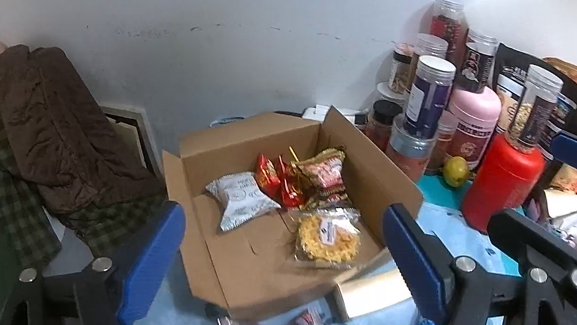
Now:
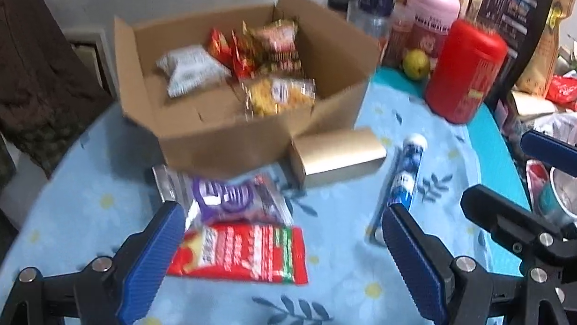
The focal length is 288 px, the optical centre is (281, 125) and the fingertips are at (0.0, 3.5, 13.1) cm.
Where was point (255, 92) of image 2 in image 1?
[305, 234]
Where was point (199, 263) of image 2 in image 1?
out of view
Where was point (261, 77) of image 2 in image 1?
[309, 210]
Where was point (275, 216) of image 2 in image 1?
out of view
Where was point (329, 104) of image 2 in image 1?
[371, 261]
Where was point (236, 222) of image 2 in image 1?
out of view
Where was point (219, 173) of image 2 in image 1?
[273, 313]
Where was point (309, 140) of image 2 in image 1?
[351, 283]
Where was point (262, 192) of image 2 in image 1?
out of view
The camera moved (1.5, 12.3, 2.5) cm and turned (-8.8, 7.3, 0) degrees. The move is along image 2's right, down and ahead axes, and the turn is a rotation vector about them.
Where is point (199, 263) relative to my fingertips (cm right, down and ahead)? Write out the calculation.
In image 1: out of view, so can't triangulate
Estimated depth ≈ 21.7 cm
Right of the camera ≈ -6.9 cm
Down from the camera ≈ 11.7 cm
Offset = (right, down, depth) − fingertips = (-6.9, 11.7, 21.7) − (0.0, 3.5, 13.1) = (-6.9, 8.2, 8.6) cm
Between the fingers? no
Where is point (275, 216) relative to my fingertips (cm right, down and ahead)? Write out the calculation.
In image 1: out of view, so can't triangulate
Estimated depth ≈ 25.6 cm
Right of the camera ≈ -0.5 cm
Down from the camera ≈ 8.4 cm
Offset = (right, down, depth) − fingertips = (-0.5, 8.4, 25.6) − (0.0, 3.5, 13.1) = (-0.5, 4.9, 12.5) cm
Between the fingers? no
